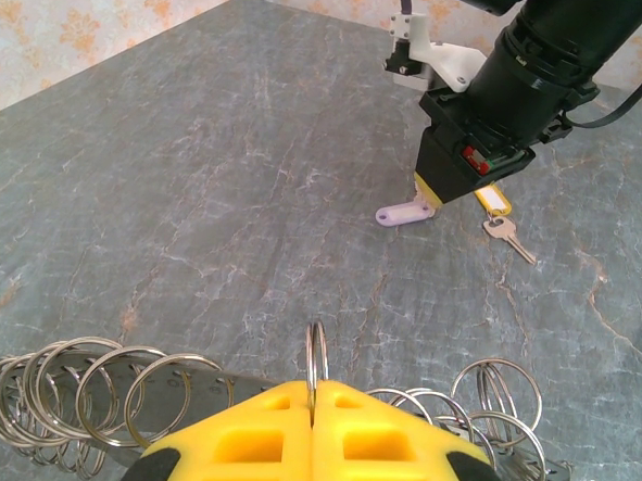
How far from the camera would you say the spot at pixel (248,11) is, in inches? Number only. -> 27
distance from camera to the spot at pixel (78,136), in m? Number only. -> 0.45
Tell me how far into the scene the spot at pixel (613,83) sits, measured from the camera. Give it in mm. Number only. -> 596
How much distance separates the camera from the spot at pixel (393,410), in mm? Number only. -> 77
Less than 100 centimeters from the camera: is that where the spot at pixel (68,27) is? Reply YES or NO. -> YES.
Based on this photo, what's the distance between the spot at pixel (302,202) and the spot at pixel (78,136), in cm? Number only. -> 26
